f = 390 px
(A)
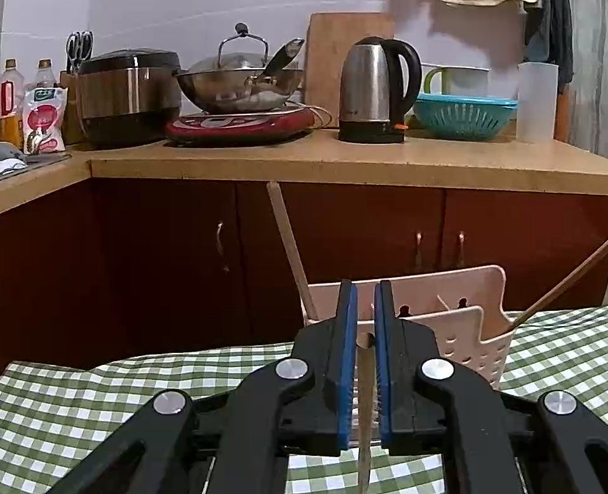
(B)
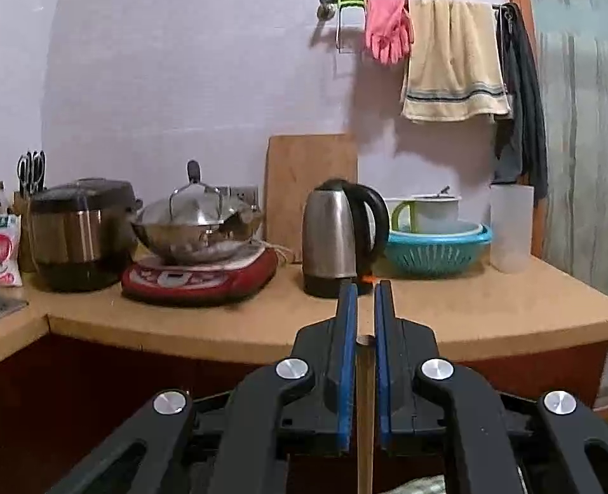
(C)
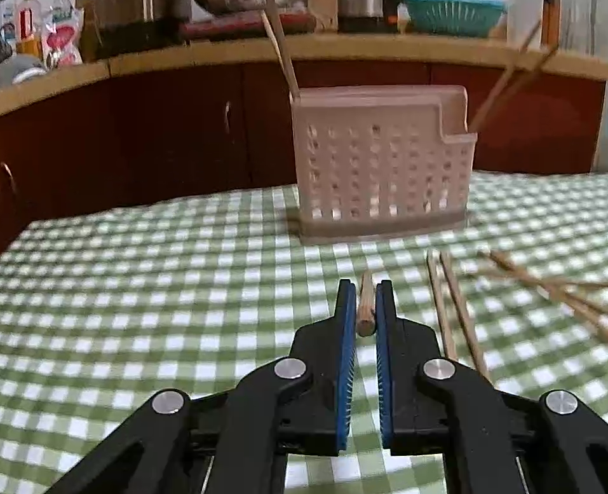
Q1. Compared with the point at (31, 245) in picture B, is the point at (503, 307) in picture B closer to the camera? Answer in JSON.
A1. {"answer": true}

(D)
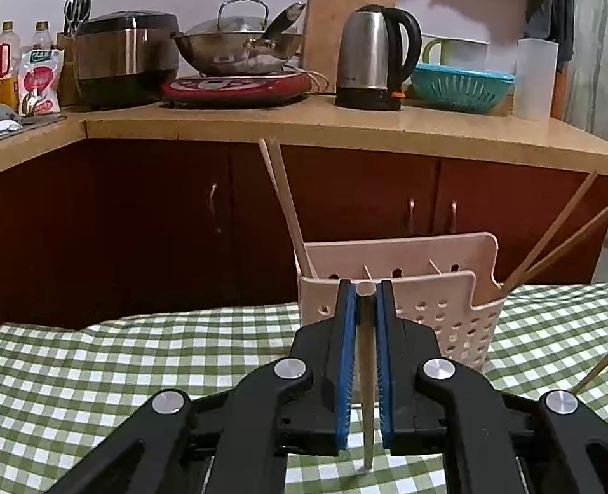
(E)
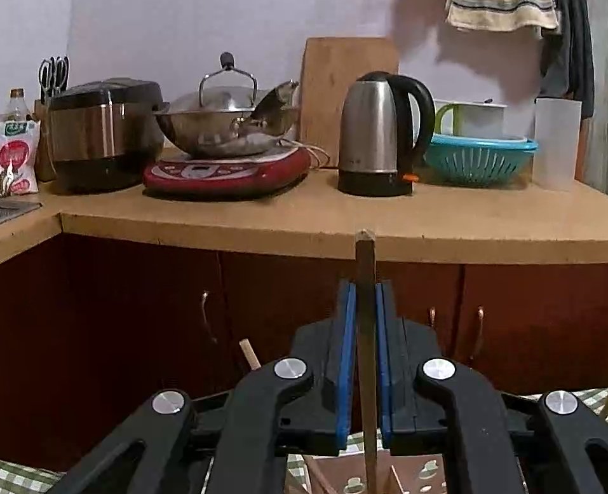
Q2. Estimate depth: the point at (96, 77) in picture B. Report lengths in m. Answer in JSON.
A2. {"answer_m": 1.148}

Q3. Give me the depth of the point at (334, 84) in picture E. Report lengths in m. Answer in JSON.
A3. {"answer_m": 0.960}

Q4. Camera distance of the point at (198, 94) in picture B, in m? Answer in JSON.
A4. {"answer_m": 1.107}

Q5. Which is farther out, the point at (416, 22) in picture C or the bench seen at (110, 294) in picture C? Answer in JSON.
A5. {"answer": "point at (416, 22) in picture C"}

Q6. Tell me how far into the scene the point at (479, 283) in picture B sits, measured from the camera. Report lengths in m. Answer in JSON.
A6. {"answer_m": 0.800}

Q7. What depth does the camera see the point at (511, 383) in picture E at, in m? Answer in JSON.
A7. {"answer_m": 0.578}

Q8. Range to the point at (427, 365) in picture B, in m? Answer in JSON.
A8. {"answer_m": 0.080}

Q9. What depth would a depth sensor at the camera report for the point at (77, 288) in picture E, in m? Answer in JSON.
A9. {"answer_m": 0.706}

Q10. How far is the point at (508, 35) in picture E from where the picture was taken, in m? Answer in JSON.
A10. {"answer_m": 0.839}

